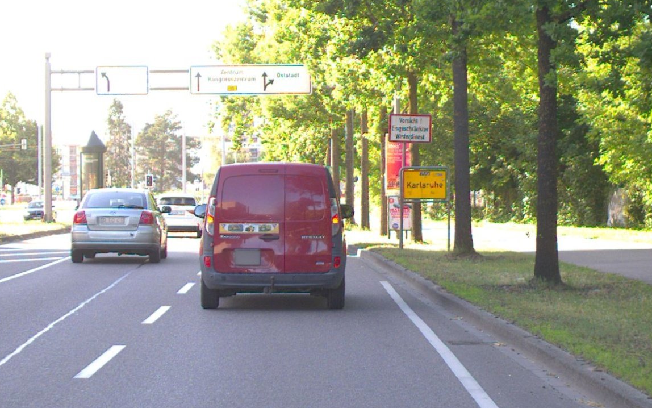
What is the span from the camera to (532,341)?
17.6 meters

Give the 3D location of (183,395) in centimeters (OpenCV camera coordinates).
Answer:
(-101, 135, 1381)

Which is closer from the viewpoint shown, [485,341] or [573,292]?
[485,341]

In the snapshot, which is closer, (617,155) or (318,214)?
(318,214)

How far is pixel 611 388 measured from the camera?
13615 mm

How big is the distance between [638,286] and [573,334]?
29.4 feet

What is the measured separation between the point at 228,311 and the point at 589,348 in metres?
7.63

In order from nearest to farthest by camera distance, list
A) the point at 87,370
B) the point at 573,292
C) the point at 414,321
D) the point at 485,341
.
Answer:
1. the point at 87,370
2. the point at 485,341
3. the point at 414,321
4. the point at 573,292

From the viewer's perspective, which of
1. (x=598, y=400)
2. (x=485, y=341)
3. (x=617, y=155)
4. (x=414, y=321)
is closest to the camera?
(x=598, y=400)

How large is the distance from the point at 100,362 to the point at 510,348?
399cm

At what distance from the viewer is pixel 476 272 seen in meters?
28.7

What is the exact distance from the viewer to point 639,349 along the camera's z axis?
15.7m

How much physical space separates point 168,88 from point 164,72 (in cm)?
83

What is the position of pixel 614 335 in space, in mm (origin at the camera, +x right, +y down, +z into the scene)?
(2534, 1150, 17098)

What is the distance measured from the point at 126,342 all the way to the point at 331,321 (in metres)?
3.38

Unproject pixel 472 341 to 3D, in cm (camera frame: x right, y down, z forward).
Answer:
(141, 131, 1871)

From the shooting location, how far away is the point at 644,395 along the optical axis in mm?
12721

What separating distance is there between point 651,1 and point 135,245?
52.0 feet

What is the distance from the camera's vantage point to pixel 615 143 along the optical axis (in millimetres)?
79101

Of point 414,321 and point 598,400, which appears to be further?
point 414,321

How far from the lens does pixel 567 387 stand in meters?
14.5

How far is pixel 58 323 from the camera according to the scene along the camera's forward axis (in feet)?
66.1

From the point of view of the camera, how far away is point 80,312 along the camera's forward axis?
22.3 metres
